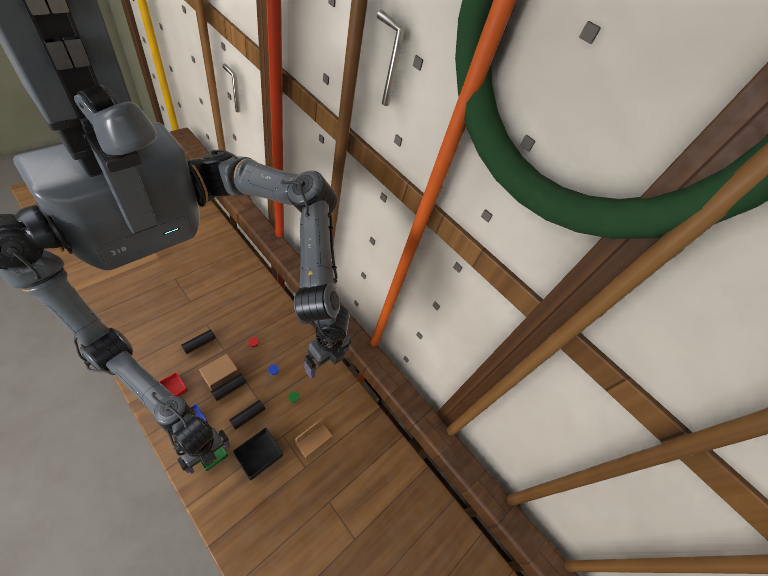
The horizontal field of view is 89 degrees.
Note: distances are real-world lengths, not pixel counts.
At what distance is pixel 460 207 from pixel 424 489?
1.027m

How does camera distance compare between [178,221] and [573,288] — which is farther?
[178,221]

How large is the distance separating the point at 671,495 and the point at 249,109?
1848 millimetres

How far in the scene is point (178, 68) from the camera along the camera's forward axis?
1.978 m

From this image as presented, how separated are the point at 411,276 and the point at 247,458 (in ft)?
2.782

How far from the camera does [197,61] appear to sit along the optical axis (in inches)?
69.60

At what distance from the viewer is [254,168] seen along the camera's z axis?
1018mm

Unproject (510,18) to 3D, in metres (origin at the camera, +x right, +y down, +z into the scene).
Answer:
(0.224, -0.477, 0.694)

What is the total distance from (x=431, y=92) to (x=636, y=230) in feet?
1.731

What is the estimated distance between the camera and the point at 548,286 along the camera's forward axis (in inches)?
35.26

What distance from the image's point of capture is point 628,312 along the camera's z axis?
30.71 inches

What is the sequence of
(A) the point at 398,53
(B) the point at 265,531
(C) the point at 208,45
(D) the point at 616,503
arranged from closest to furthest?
(A) the point at 398,53 < (D) the point at 616,503 < (B) the point at 265,531 < (C) the point at 208,45

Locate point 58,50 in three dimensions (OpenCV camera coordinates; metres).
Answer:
(-0.546, -0.398, 0.658)

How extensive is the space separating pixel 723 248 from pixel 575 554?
1.183 meters

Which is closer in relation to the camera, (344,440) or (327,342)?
(327,342)

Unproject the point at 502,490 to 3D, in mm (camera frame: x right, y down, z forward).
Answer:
(418, 714, 1383)

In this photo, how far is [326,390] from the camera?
155.8cm

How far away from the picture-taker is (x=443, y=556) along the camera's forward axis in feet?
4.300

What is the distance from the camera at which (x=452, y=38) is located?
79.4 centimetres

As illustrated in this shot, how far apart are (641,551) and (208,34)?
2.215 metres

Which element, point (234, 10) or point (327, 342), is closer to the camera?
point (327, 342)

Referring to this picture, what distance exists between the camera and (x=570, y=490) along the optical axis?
1.174 meters

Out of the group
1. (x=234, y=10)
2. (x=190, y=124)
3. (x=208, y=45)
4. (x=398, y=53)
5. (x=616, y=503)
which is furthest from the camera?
(x=190, y=124)
